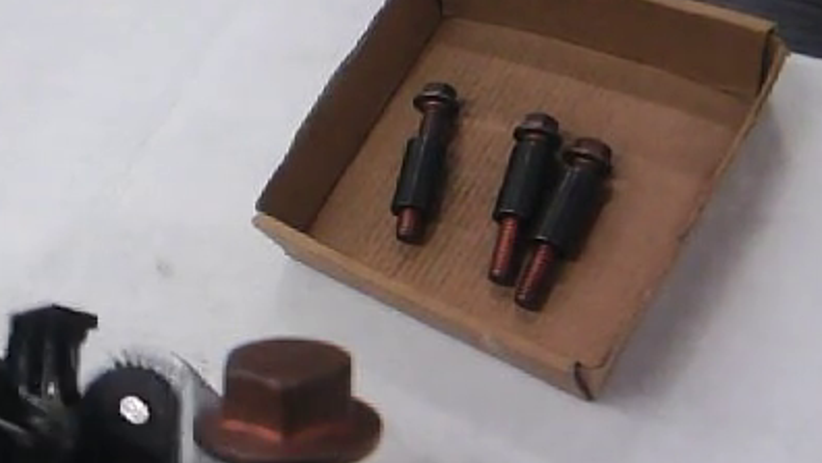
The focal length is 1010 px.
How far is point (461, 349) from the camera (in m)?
0.412
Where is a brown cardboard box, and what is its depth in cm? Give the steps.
Location: (661, 75)
Edges: (359, 41), (688, 230)
Span in pixels = √((688 - 359)² + (230 - 41)²) = 379 px
Real span ≈ 16.0 cm
Depth = focal length × real span / span in pixels = 1010 × 16.0 / 379 = 42.6 cm
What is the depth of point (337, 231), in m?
0.454
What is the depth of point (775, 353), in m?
0.370
